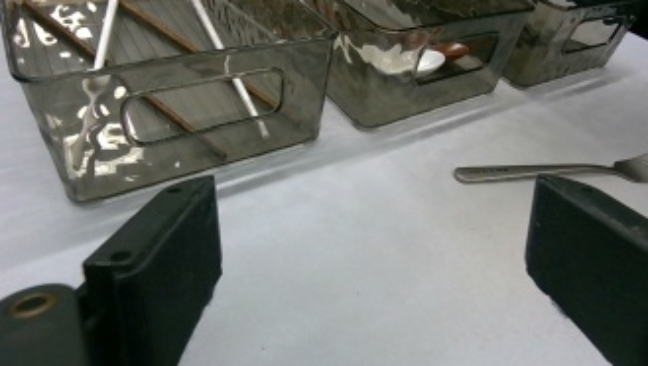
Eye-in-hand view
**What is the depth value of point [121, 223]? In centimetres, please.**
22.0 centimetres

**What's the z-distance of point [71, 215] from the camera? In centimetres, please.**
22.1 centimetres

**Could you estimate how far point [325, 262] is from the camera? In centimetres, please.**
22.0 centimetres

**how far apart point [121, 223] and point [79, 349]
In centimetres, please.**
18.4 centimetres

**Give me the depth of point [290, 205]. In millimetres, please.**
245 millimetres

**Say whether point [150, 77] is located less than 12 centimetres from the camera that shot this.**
no

